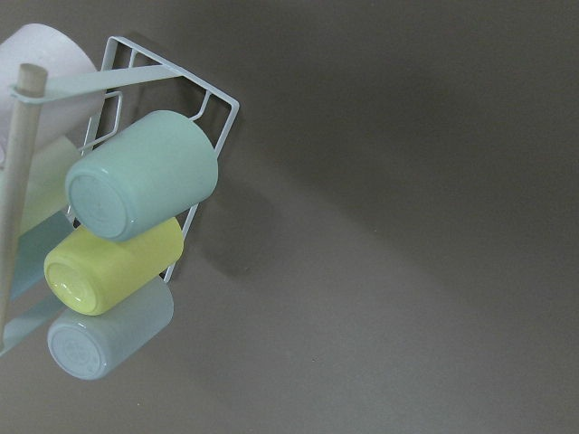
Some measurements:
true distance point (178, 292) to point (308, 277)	158 mm
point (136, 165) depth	261 mm
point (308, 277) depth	431 mm
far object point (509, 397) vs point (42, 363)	Point (42, 363)
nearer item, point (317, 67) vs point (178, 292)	Point (317, 67)
